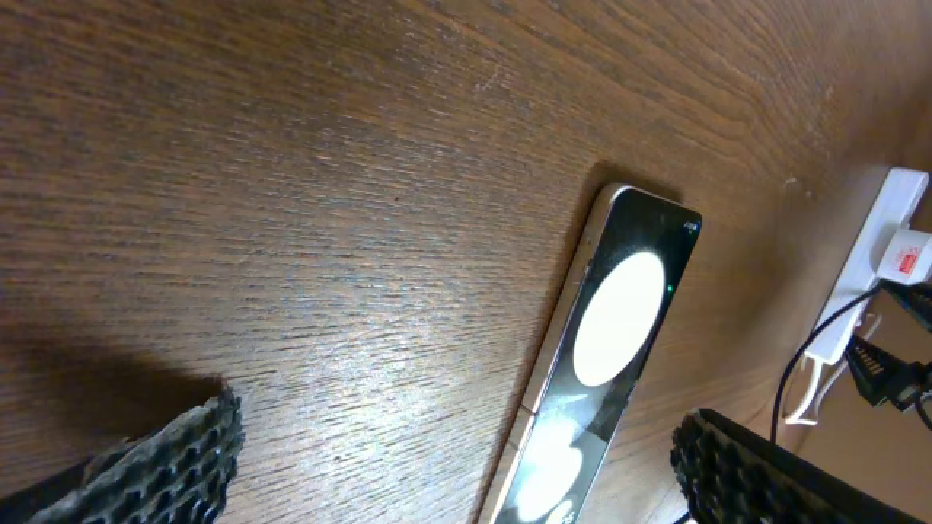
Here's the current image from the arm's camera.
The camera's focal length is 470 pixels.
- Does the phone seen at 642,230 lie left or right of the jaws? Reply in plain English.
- I'm going with right.
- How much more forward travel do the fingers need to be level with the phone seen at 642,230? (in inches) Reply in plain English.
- The phone seen at 642,230: 3 inches.
